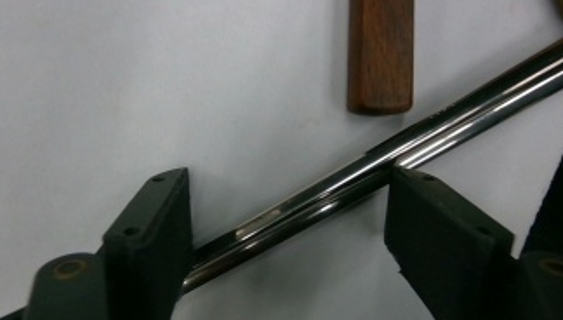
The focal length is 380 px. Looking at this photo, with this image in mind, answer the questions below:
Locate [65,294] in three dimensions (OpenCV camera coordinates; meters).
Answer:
(-0.033, 0.020, 0.054)

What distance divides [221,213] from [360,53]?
5.6 cm

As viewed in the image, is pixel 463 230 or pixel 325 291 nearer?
pixel 463 230

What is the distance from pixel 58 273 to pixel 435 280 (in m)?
0.07

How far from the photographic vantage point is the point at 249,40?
101mm

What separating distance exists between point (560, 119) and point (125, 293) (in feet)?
0.41

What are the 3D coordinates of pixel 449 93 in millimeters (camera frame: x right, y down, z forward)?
(47, -19, 109)

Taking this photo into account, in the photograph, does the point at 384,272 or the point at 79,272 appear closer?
the point at 79,272

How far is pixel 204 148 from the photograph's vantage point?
103 millimetres

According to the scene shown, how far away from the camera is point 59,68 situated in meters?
0.10

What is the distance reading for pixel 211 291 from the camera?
4.23 inches

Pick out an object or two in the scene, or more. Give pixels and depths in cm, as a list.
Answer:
- metal chopstick (482,98): 10.6 cm

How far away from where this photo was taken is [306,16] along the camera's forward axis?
102 mm

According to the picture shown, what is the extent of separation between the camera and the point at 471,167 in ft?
0.37

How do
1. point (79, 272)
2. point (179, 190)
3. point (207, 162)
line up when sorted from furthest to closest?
point (207, 162), point (179, 190), point (79, 272)

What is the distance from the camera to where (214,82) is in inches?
3.97

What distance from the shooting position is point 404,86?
0.322 ft

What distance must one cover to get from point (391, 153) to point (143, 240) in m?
0.07
